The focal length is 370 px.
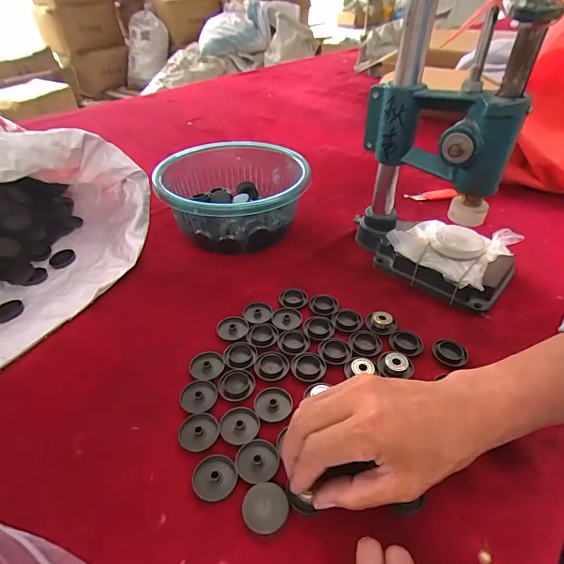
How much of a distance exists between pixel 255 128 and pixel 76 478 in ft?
2.76

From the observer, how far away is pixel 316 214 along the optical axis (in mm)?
592

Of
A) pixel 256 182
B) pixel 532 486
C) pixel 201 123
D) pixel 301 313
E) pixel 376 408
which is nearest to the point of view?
pixel 376 408

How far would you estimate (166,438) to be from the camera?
0.31m

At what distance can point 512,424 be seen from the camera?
0.25 meters

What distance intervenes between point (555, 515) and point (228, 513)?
23.4 centimetres

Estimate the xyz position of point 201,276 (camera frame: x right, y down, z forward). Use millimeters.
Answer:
(-102, -7, 471)

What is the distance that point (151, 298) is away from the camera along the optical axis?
1.442 ft

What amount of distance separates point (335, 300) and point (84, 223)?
404 millimetres

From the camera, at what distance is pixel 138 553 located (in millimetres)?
248

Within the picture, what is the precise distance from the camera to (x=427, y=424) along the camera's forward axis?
0.755 feet

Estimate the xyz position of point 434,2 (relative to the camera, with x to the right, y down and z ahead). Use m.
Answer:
(0.148, -0.271, 0.358)

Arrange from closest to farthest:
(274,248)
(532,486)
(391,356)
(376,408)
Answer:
(376,408) → (532,486) → (391,356) → (274,248)

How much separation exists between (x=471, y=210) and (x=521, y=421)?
241 mm

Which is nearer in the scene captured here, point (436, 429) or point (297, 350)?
point (436, 429)

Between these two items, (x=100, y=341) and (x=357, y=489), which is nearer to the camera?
(x=357, y=489)

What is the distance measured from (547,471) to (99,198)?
638mm

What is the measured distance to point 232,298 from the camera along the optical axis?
1.444 feet

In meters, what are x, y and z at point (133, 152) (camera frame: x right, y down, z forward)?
(-0.333, -0.291, 0.826)

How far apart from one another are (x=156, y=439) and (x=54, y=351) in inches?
6.14

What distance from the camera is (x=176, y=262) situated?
49.0 cm

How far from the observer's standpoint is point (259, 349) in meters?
0.38

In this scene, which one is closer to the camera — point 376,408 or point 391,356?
point 376,408
